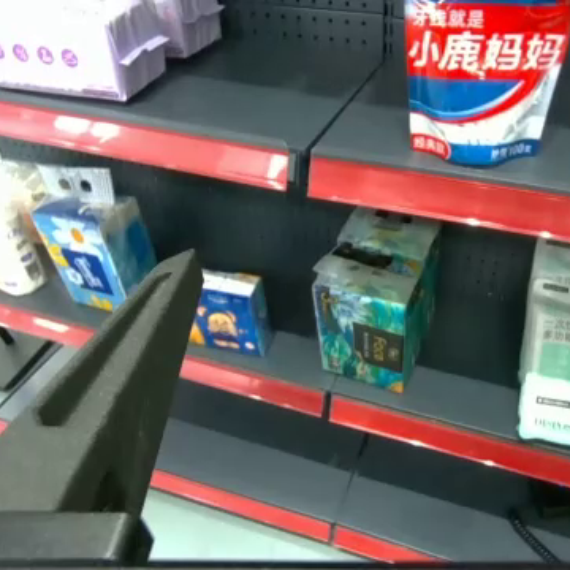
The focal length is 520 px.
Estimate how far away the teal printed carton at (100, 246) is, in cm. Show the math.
Physical size ≈ 14.3 cm
Edge pixels: (58, 265), (145, 228)
Apparent size = √((145 − 58)² + (265 − 228)²) = 95 px
Distance = focal length × physical size / apparent size = 520 × 14.3 / 95 = 78.3 cm
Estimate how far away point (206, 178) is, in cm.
89.5
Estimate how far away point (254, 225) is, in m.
0.922
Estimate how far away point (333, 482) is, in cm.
99.6
